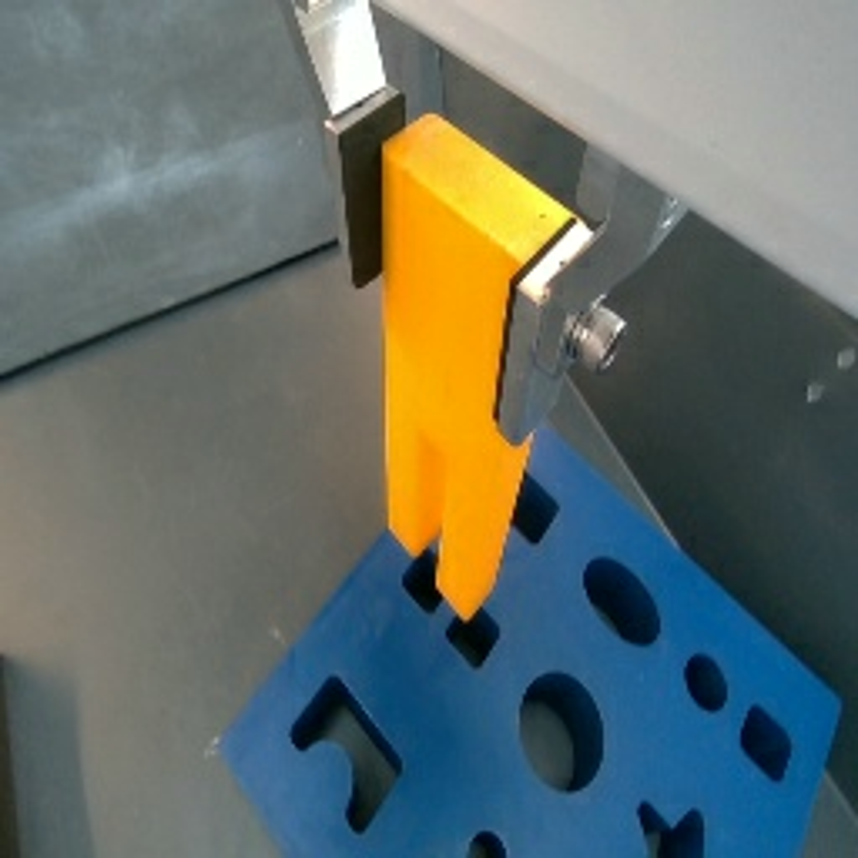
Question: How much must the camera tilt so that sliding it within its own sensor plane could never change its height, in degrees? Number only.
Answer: 34

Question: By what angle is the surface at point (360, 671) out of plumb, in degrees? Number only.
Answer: 89

